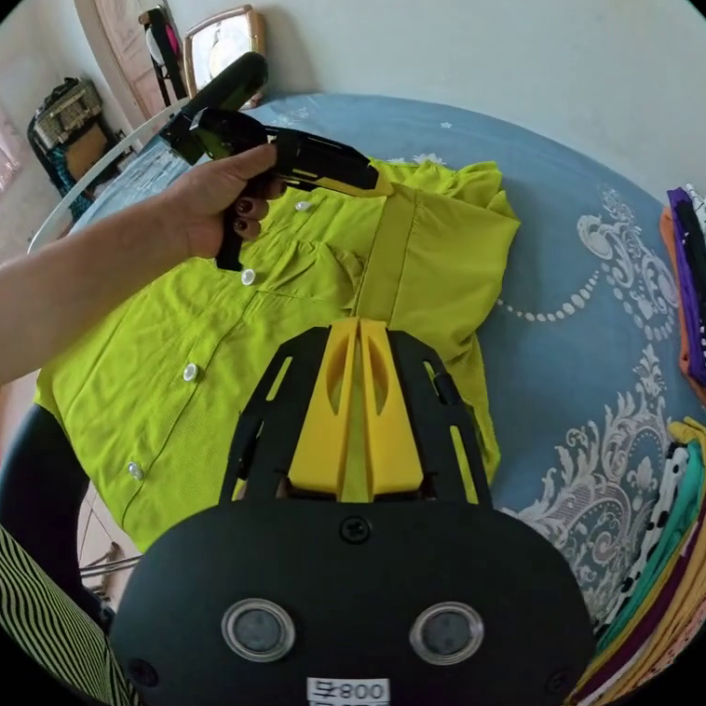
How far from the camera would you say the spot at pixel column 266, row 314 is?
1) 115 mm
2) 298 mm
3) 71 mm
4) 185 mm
2

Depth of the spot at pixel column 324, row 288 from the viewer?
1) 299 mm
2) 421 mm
1

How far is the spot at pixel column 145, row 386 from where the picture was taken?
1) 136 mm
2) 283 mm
2

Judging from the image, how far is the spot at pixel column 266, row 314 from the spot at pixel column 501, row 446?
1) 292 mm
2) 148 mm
1

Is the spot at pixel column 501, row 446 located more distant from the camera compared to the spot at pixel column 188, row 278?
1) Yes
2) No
2

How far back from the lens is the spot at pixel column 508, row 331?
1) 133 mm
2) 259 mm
2

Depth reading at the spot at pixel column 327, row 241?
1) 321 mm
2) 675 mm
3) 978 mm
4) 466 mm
1

